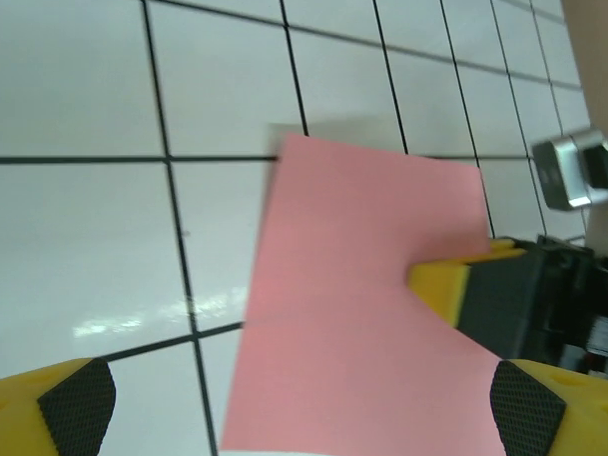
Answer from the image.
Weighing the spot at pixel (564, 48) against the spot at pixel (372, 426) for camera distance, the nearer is the spot at pixel (372, 426).
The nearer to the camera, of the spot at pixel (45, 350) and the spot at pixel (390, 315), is the spot at pixel (45, 350).
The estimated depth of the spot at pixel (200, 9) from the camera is 25.1 centimeters.
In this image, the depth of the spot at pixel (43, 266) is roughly 18.1 centimeters.
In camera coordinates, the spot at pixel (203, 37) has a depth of 24.8 centimeters.
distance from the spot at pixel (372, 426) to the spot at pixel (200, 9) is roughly 28.4 centimeters
